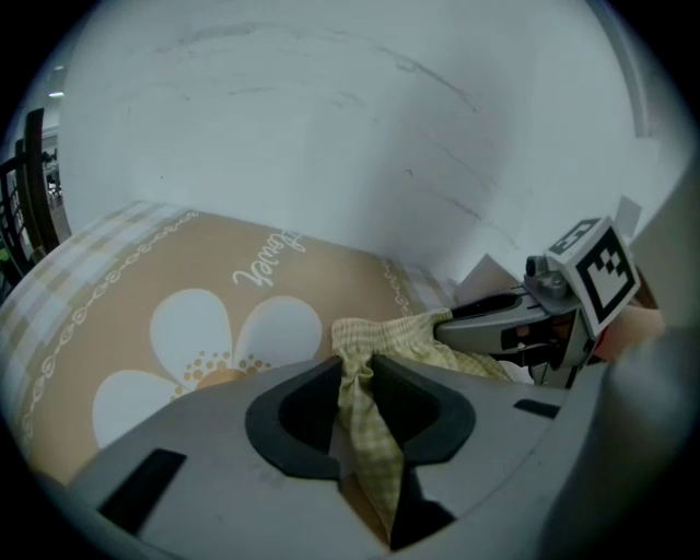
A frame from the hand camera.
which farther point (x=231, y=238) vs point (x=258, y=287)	point (x=231, y=238)
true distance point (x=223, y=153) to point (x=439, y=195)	31.9 centimeters
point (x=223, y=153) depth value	15.7 centimeters
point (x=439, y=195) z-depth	22.4 centimeters
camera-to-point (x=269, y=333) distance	11.0 centimeters
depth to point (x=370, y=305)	17.3 centimeters
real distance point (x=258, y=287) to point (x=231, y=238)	9.2 centimeters
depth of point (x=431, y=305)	21.5 centimeters
